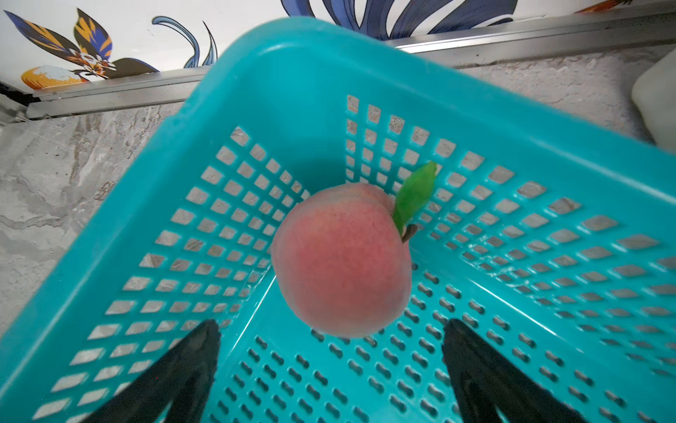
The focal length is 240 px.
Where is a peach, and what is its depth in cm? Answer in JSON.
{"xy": [341, 256], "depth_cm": 9.9}
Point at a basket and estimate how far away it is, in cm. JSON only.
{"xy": [543, 254], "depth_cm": 10.3}
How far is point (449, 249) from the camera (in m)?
0.15
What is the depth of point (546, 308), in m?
0.13
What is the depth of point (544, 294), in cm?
12.4
